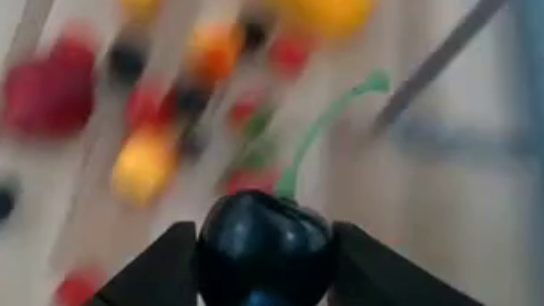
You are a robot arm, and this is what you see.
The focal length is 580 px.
> From this vantage point, how far off is the dark cherry at (262, 258) in centimeters?
9.5 centimeters
> From this vantage point, how far off is the point at (473, 142) in centimeters?
38.6 centimeters
> From this vantage point, how far off is the point at (86, 258) in centimeters?
28.1 centimeters
> From this vantage point, how far off is the point at (237, 102) in centimeters?
33.6 centimeters
> From this vantage point, how far off is the point at (485, 131) in centimeters?
39.4 centimeters
> From this vantage point, how far off is the point at (2, 299) in centimeters?
26.2 centimeters
> Looking at this photo, what's the depth of the point at (374, 72) in centimeters?
38.9 centimeters
